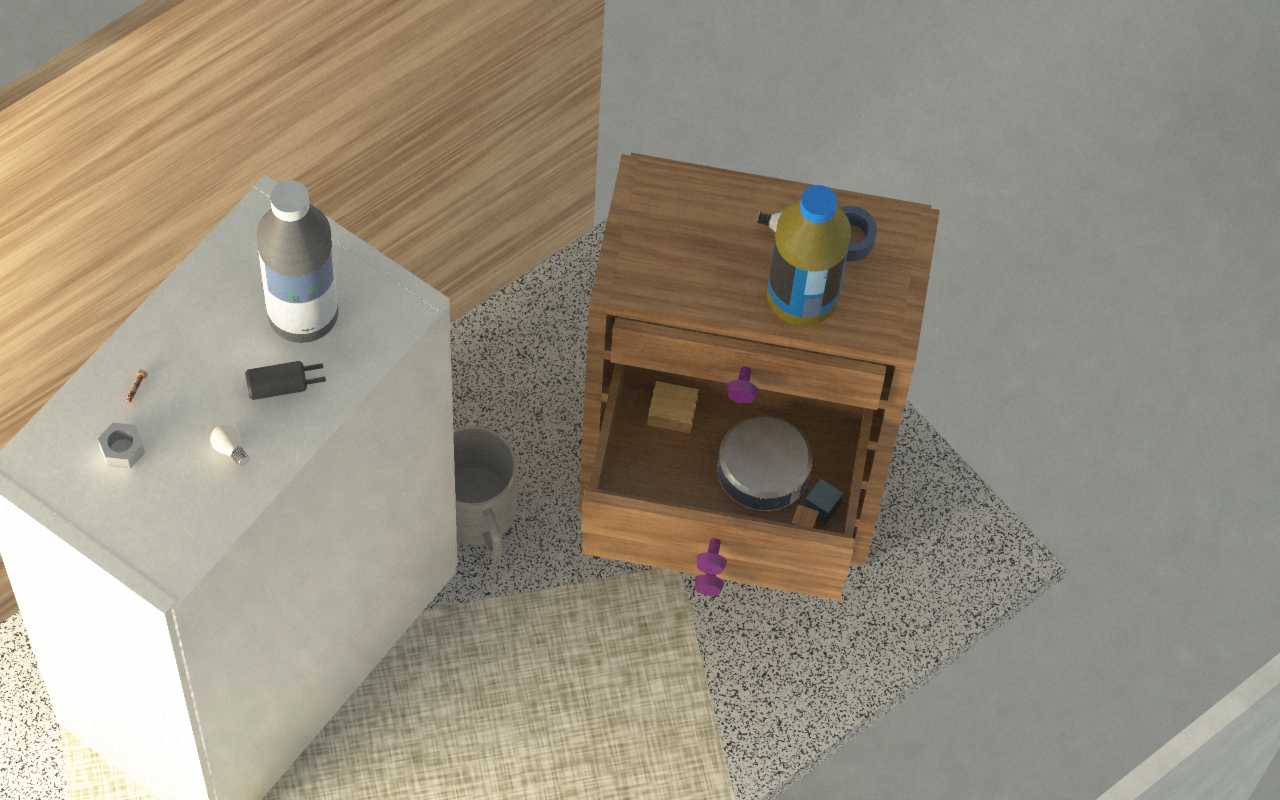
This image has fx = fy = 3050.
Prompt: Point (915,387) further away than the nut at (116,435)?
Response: Yep

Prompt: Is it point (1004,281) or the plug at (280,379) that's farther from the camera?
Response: Point (1004,281)

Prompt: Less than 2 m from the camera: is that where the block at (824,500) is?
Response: Nope

